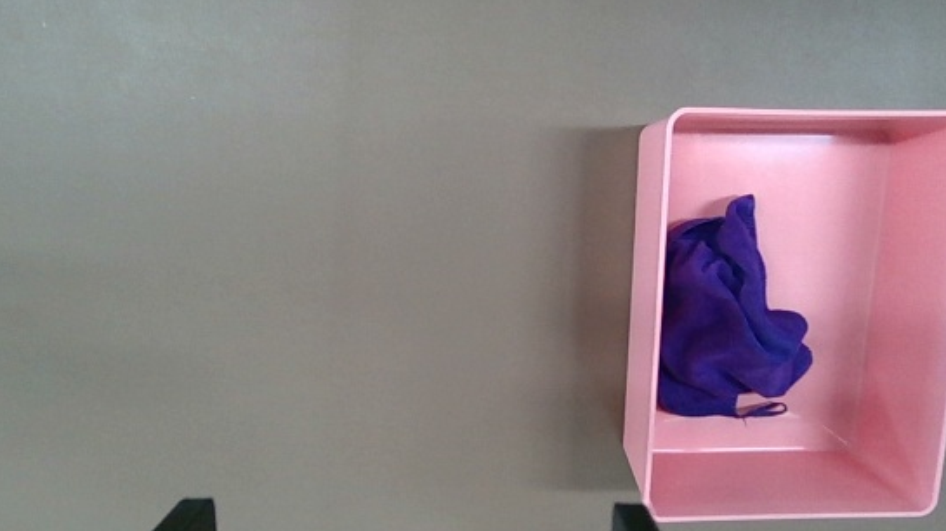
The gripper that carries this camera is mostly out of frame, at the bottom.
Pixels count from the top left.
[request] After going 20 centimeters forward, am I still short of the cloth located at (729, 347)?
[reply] Yes.
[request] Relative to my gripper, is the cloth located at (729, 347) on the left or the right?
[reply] Right.
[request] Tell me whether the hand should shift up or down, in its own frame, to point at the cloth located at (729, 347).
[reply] Down.
